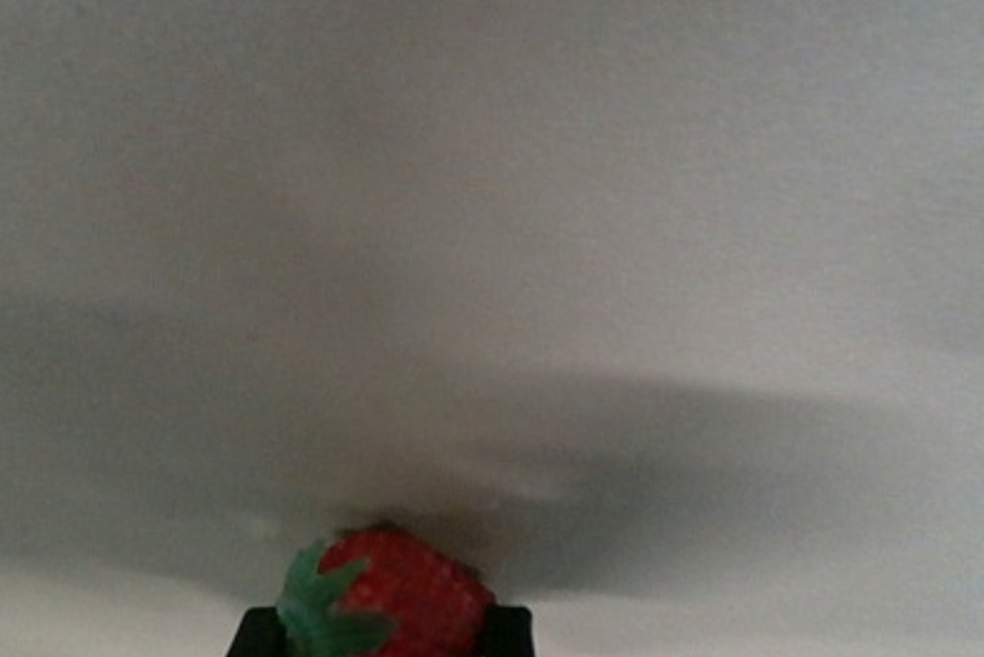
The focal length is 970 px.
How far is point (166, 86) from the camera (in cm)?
10.8
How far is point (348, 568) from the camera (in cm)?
14.3
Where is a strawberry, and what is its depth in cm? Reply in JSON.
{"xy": [380, 613], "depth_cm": 13.9}
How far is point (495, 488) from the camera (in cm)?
14.7
